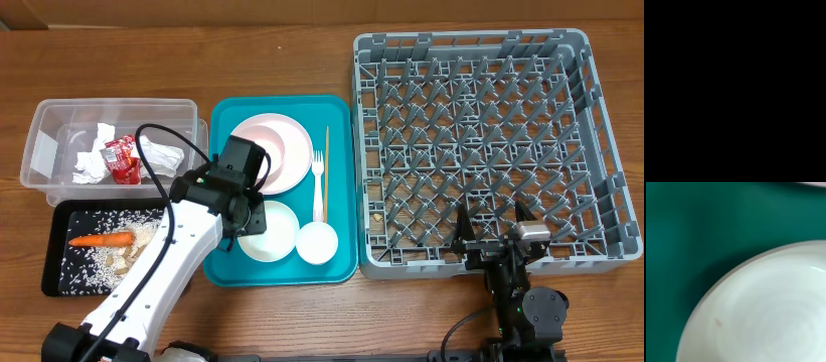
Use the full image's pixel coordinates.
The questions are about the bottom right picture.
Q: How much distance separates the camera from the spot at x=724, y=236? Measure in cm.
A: About 16.3 cm from the camera.
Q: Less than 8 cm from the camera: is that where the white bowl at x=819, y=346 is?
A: No
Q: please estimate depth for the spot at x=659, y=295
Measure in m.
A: Depth: 0.167 m.
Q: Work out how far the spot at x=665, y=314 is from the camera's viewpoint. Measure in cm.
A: Approximately 16.9 cm.
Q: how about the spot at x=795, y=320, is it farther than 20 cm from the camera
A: No
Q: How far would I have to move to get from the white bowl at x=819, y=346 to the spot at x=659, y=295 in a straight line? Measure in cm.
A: Just about 9.6 cm.
